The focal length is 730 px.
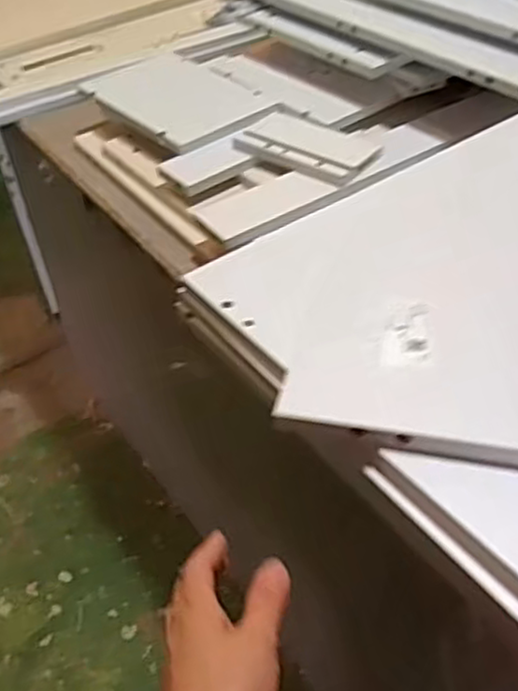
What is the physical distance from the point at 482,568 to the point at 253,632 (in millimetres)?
155

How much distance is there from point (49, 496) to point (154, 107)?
0.92 m

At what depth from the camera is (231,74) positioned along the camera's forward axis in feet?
3.89

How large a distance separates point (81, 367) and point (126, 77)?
783mm

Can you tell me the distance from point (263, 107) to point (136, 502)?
35.11 inches

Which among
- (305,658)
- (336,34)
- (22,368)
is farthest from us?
(22,368)

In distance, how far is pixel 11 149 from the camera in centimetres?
143.5

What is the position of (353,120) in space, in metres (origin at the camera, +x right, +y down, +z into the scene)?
(0.142, -0.337, 1.074)

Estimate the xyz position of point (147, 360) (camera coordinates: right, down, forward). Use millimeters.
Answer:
(-260, 34, 1719)

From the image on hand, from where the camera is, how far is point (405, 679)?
1.10 m

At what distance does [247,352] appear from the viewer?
0.61 meters

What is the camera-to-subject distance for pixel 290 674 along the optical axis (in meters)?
1.28

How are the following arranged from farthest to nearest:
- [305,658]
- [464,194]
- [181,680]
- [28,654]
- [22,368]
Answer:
1. [22,368]
2. [28,654]
3. [305,658]
4. [464,194]
5. [181,680]

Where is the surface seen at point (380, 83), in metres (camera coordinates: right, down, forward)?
(0.190, -0.411, 1.124)

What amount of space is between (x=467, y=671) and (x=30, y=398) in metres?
1.32

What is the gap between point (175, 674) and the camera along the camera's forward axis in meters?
0.39

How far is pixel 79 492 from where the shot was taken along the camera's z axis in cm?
162.7

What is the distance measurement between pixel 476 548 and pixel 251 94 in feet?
2.86

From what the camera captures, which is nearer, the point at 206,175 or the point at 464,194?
the point at 464,194

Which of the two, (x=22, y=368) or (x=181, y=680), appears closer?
(x=181, y=680)

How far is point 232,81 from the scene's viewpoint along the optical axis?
1174 mm

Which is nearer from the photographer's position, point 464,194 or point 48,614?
point 464,194

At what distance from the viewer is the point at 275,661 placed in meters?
0.40
